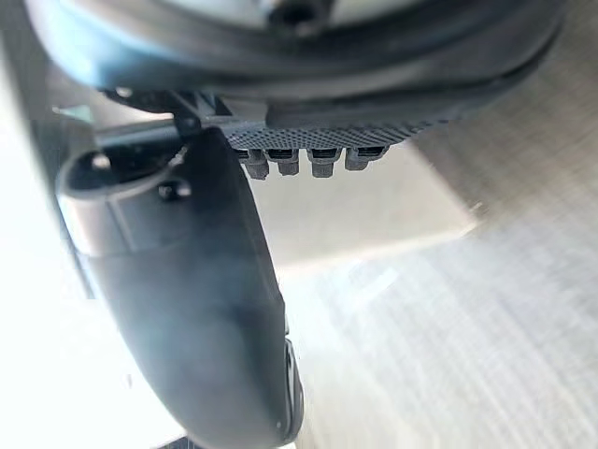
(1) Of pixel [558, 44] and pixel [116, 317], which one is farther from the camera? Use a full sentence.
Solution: In terms of distance to the camera, between pixel [116, 317] and pixel [558, 44] the larger belongs to pixel [558, 44].
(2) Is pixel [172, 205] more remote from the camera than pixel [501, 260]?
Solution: Nope
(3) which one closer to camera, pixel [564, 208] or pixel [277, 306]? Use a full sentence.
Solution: Of pixel [564, 208] and pixel [277, 306], the shallower in depth is pixel [277, 306].
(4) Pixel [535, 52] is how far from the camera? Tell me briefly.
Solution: Pixel [535, 52] is at a depth of 6.5 cm.
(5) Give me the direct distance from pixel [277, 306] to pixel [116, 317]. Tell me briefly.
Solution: The 3D distance between pixel [277, 306] and pixel [116, 317] comes to 3.3 cm.
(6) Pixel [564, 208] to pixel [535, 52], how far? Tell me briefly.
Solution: distance from pixel [564, 208] to pixel [535, 52] is roughly 59.0 cm
